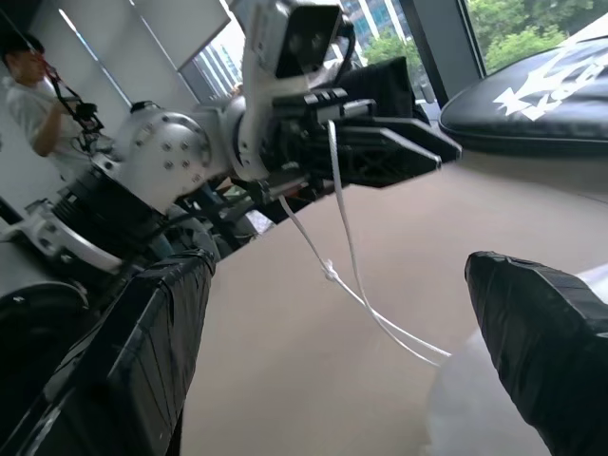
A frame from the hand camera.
[request] farther from camera: the spot at <124, 236> or the spot at <245, 67>?
[reply] The spot at <124, 236>
[request] At what distance from the camera does the spot at <270, 117> appear? In inches, please. No need to be exact. Write numbers in words.
[reply] Nine inches
[request] For this image, determine the depth of the spot at <473, 270>. In inches, please. No need to be exact. Write numbers in words.
[reply] Four inches
[request] Checking: how far is the spot at <106, 168> from my camera right now? In inches, please. No need to be exact. Write numbers in words.
[reply] Ten inches
[request] Which of the two, the spot at <400, 161> or the spot at <294, 158>, is further from the camera?
[reply] The spot at <294, 158>
[request] How long would a straight line from the spot at <294, 158> to the spot at <106, 168> be? In inches, please. No need to be exact. Write numbers in words.
[reply] Five inches
[request] Next, the distance between the spot at <400, 161> and the spot at <270, 117>. In inches, please. No need to be exact. Write numbers in words.
[reply] Four inches
